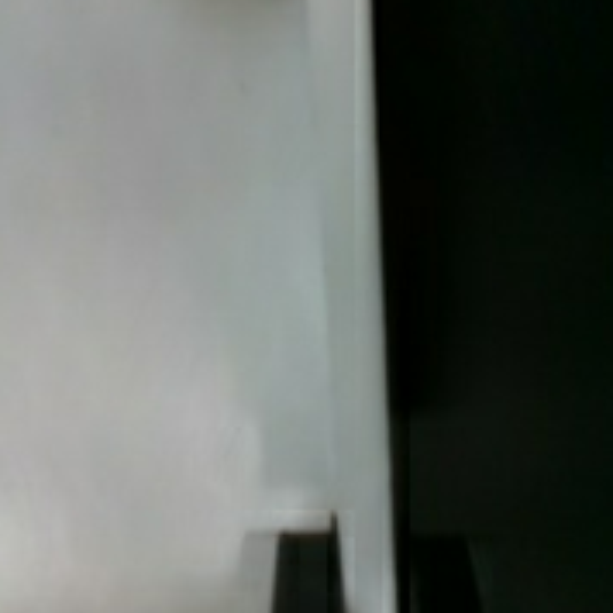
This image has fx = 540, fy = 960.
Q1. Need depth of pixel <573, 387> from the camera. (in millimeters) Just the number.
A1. 98

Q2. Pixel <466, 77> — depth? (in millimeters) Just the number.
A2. 88

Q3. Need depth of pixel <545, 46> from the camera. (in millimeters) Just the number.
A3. 86

